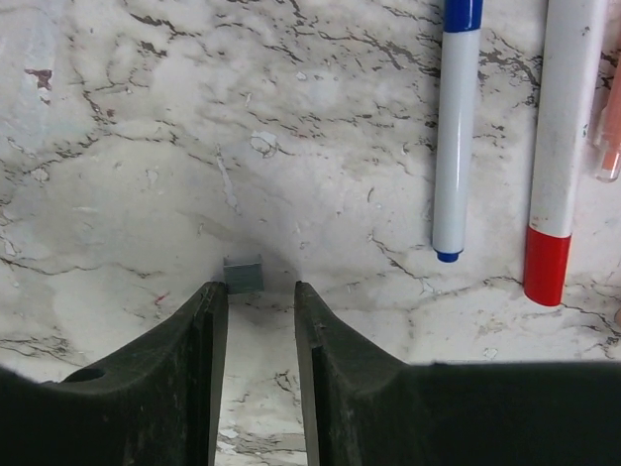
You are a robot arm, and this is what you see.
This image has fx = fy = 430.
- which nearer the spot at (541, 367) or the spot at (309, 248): spot at (541, 367)
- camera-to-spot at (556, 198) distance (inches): 5.4
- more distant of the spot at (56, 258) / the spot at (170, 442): spot at (56, 258)
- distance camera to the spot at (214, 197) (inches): 5.2
